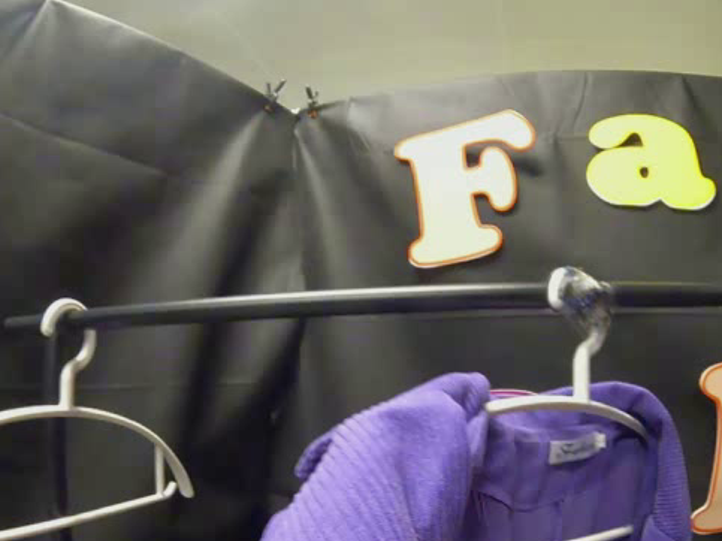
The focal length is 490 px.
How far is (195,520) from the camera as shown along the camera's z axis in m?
0.587

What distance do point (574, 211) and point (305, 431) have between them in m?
0.631

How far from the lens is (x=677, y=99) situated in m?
0.723

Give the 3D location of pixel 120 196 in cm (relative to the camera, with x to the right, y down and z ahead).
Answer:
(-34.8, -13.9, 63.9)

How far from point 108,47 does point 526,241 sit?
80.0 cm

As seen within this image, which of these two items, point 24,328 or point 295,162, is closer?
point 24,328

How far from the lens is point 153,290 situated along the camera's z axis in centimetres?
64.8

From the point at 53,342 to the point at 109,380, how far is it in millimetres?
285

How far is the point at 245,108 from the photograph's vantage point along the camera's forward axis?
964 millimetres

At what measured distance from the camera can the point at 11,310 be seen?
45.3 cm

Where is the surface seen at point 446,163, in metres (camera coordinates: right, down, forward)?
(0.159, -0.235, 0.882)

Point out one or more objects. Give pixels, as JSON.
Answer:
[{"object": "spare empty hanger", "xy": [18, 493]}]

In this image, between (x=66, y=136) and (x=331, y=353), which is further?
(x=331, y=353)

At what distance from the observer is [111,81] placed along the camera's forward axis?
65.9cm

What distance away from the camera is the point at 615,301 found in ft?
0.881

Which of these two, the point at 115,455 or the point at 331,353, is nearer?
the point at 115,455

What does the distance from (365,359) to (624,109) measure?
28.51 inches

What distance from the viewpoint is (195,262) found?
73.5 cm
